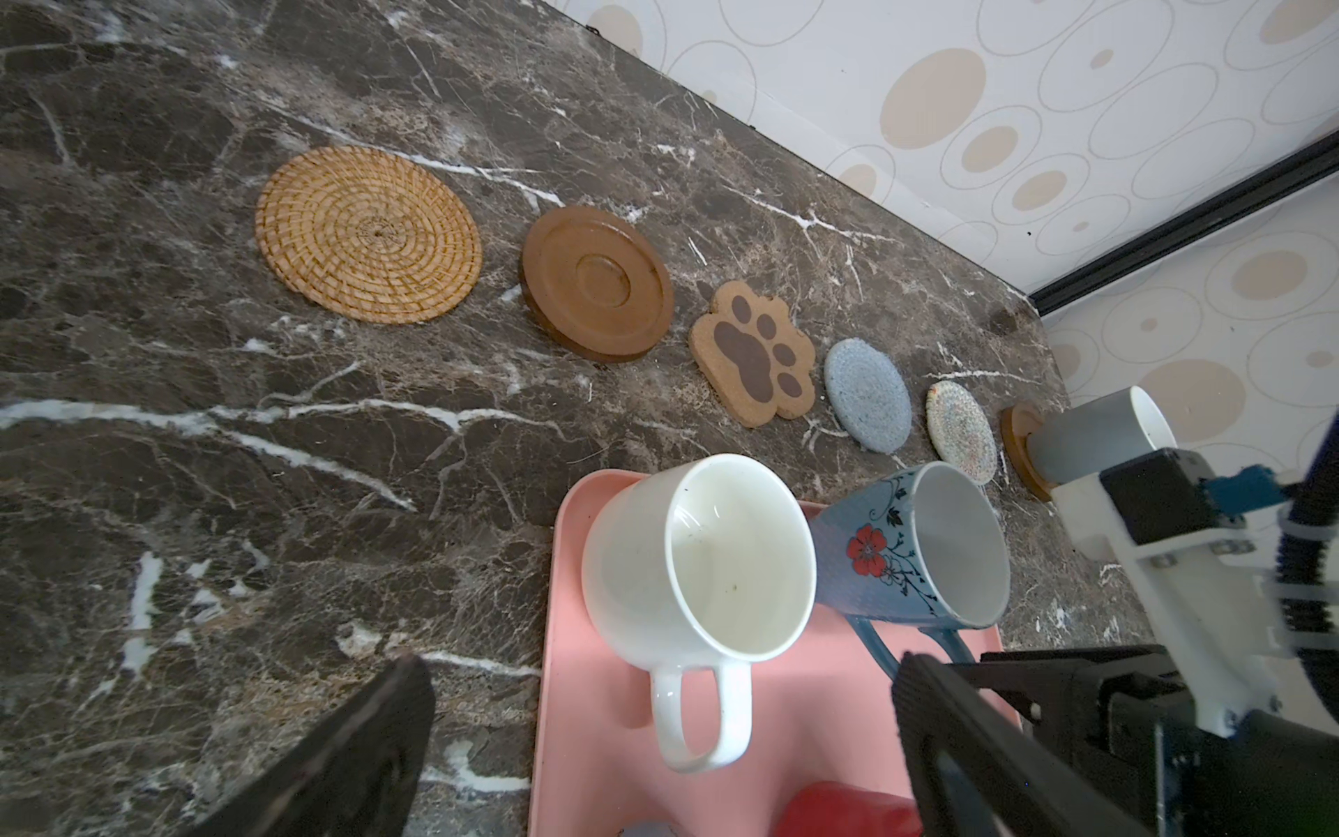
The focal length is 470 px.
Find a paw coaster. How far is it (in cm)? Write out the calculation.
Location: (750, 353)
Edges: (715, 293), (796, 417)
Size in the image = sqrt((796 - 715)^2 + (417 - 293)^2) = 148 px
Actual size ≈ 11.2 cm
Distance from the camera = focal length * actual size / size in the image = 470 * 11.2 / 148 = 35.6 cm
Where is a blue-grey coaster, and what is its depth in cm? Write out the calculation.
Location: (867, 390)
Edges: (841, 341), (895, 450)
Size in the image = sqrt((895 - 841)^2 + (450 - 341)^2) = 122 px
Actual size ≈ 10.4 cm
Distance from the camera = focal length * actual size / size in the image = 470 * 10.4 / 122 = 40.1 cm
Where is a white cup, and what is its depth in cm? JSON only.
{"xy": [1109, 431], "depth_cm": 46.2}
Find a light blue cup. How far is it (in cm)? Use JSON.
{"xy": [909, 542], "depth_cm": 23.1}
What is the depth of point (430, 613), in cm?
21.6
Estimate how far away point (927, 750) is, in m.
0.084
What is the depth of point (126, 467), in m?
0.184
